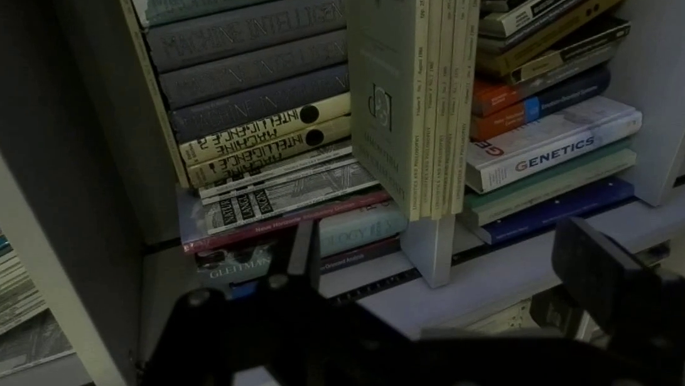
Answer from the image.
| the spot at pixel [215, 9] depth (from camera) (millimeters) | 420 |
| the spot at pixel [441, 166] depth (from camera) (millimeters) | 396 |
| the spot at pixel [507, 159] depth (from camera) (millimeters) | 583 |
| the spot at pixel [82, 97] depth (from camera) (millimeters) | 533 |
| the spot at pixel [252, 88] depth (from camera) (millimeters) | 478 |
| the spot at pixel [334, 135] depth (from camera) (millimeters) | 538 |
